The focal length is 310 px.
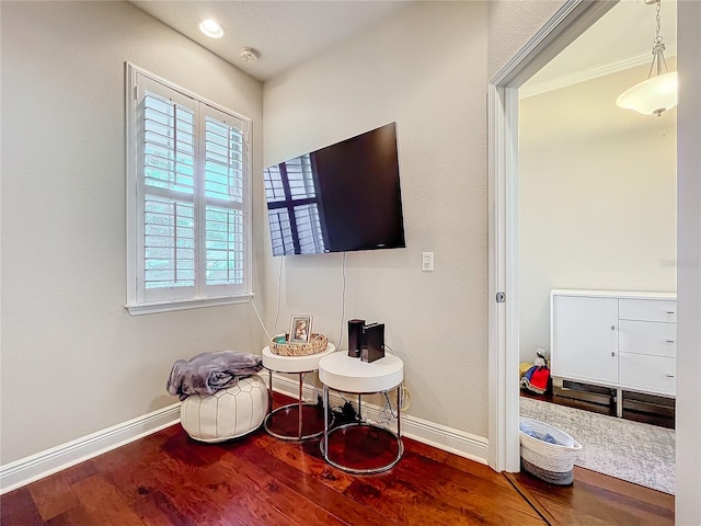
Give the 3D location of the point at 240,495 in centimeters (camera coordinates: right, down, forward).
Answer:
(-53, 111, 146)

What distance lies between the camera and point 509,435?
63.6 inches

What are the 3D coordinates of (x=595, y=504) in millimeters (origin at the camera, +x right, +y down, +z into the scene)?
(1122, 1107, 1400)

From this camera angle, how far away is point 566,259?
8.86 ft

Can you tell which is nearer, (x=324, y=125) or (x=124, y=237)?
(x=124, y=237)

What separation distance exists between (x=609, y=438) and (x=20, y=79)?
3.88 m

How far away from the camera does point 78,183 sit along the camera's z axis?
176 cm

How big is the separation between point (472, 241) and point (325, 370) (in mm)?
1109

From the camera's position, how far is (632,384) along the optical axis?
7.07ft

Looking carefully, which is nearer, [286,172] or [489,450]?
[489,450]

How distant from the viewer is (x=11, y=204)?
5.05ft

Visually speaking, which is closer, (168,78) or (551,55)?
(551,55)

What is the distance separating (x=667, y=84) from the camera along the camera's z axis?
1.59 meters

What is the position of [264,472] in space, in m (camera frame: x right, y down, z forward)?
(-0.46, 1.12, 1.63)

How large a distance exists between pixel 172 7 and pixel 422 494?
10.5ft

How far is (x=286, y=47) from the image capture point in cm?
235

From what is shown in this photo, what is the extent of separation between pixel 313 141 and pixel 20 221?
1.82m

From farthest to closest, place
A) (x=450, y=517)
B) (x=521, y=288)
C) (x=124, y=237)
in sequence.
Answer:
(x=521, y=288) > (x=124, y=237) > (x=450, y=517)

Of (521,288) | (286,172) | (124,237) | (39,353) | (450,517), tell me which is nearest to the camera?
(450,517)

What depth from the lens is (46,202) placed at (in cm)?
165

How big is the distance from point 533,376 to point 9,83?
3.90 m

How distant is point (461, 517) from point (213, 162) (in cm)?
268

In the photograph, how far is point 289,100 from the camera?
2.61 metres
